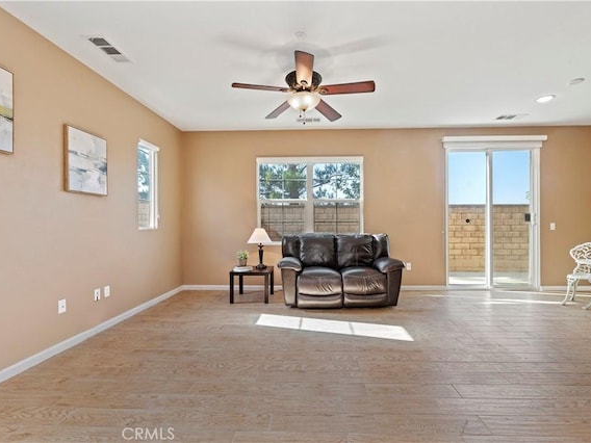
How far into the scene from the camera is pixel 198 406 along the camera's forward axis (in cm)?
209

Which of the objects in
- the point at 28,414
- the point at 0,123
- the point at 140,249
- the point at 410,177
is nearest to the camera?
the point at 28,414

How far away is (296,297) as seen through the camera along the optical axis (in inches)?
171

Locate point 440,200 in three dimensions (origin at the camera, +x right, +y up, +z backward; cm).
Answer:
(246, 36, -539)

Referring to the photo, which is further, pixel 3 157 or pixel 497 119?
pixel 497 119

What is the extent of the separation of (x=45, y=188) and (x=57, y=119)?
25.9 inches

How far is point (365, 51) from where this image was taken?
294 centimetres

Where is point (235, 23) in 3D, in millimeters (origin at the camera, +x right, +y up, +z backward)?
(-467, 1558, -2560)

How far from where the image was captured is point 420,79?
11.5ft

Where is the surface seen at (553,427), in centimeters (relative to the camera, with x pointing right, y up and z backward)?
(148, -118, -180)

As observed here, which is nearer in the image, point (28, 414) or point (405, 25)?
point (28, 414)

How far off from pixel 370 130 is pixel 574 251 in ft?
12.5

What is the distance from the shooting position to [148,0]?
2.32m

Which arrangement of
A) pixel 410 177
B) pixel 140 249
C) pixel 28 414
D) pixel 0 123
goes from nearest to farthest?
1. pixel 28 414
2. pixel 0 123
3. pixel 140 249
4. pixel 410 177

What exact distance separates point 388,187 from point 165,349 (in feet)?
13.5

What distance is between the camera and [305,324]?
3680mm

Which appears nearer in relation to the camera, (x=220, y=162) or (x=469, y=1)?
(x=469, y=1)

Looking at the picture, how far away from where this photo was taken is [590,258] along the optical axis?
16.2ft

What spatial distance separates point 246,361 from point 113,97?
328 cm

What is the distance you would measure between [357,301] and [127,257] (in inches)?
116

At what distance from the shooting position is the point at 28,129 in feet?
8.75

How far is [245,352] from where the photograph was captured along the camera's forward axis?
2925mm

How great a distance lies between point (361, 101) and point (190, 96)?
7.11ft
